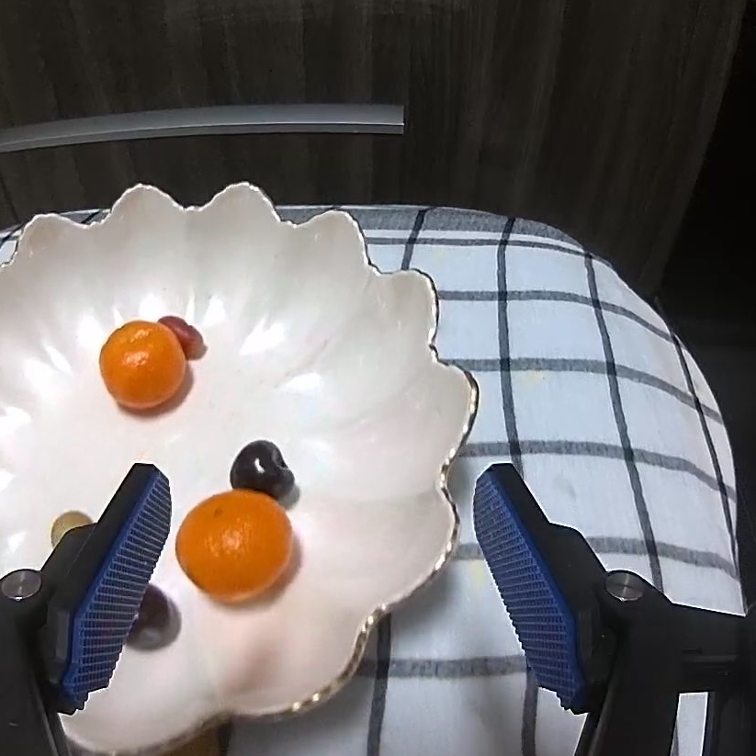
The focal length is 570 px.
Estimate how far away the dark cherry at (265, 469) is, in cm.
24.4
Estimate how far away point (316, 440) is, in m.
0.27
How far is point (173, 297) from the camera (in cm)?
32.3
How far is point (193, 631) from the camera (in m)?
0.20
